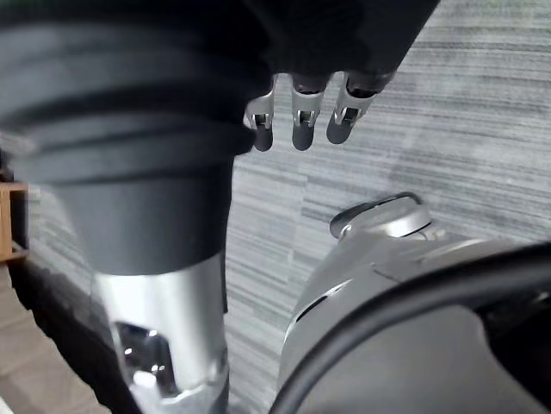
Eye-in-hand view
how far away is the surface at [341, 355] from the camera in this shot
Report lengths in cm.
Approximately 6.7 cm.
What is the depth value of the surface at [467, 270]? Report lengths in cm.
Approximately 5.9 cm.
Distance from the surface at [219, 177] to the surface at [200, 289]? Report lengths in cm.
Approximately 2.9 cm.
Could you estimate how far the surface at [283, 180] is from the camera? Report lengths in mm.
Approximately 619 mm.
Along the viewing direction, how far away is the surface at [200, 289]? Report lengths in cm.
Approximately 6.6 cm.
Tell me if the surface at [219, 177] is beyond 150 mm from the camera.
Nope.
